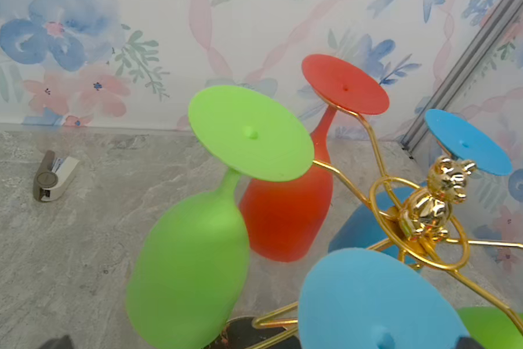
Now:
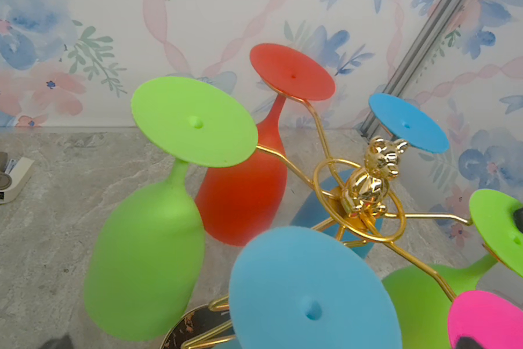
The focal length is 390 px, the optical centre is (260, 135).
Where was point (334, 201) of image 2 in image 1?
[392, 222]
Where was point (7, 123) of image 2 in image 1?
[55, 122]
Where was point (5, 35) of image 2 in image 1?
[57, 37]
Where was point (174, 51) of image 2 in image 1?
[217, 57]
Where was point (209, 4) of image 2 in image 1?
[254, 11]
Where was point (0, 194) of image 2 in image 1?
[47, 192]
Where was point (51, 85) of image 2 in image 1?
[97, 86]
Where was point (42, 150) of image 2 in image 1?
[87, 150]
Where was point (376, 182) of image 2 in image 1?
[439, 205]
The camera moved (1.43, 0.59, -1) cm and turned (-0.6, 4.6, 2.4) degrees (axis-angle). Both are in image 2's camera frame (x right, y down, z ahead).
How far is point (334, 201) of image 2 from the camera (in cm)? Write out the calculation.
In image 1: (392, 222)
Lens distortion: small, but non-square pixels can throw off triangulation
Depth ≈ 25.5 cm
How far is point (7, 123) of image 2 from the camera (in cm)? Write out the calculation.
In image 1: (55, 122)
Lens distortion: small
With the camera's turn undone = (55, 122) rotated by (0.6, -4.6, -2.4) degrees = (13, 127)
Shift in x = 13 - 7 = 6 px, too small to triangulate
Depth ≈ 58.2 cm
